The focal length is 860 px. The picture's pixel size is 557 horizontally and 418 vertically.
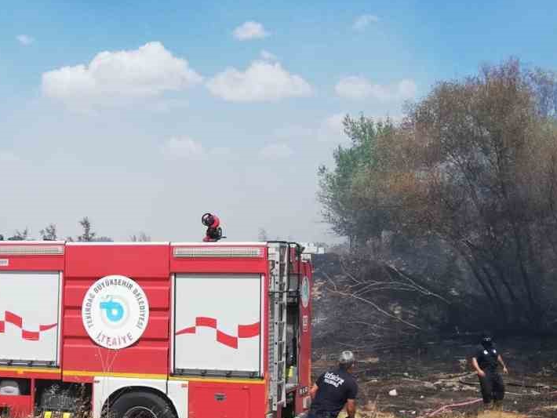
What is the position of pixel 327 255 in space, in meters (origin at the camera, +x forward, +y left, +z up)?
(35.20, -2.00, -1.92)

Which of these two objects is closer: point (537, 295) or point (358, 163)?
point (537, 295)

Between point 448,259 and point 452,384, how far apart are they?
1411 cm

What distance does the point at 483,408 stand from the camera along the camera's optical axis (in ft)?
55.0

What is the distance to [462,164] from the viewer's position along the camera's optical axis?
1167 inches

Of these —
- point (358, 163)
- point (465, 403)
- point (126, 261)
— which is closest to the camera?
point (126, 261)

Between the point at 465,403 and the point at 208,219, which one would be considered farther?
the point at 465,403

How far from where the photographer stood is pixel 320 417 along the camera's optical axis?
10192 mm

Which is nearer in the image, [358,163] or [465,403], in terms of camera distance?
[465,403]

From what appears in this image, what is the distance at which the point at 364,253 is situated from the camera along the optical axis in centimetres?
3337

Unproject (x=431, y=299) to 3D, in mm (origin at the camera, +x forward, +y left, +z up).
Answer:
(33024, -5890, -3494)

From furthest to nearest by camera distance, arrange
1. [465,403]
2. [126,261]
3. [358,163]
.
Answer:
[358,163]
[465,403]
[126,261]

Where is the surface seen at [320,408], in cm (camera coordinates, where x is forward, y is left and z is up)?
(1023, -51, -241)

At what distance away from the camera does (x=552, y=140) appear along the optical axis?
93.5 feet

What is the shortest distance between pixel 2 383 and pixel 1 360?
347mm

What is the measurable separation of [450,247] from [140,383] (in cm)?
2286

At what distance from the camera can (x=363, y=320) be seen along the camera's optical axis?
3127 centimetres

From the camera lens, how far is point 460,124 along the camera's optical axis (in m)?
29.2

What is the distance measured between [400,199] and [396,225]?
222 cm

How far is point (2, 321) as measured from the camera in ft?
40.2

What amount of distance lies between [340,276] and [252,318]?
22.2 m

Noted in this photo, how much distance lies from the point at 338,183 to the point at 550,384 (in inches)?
955

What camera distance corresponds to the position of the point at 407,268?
1423 inches
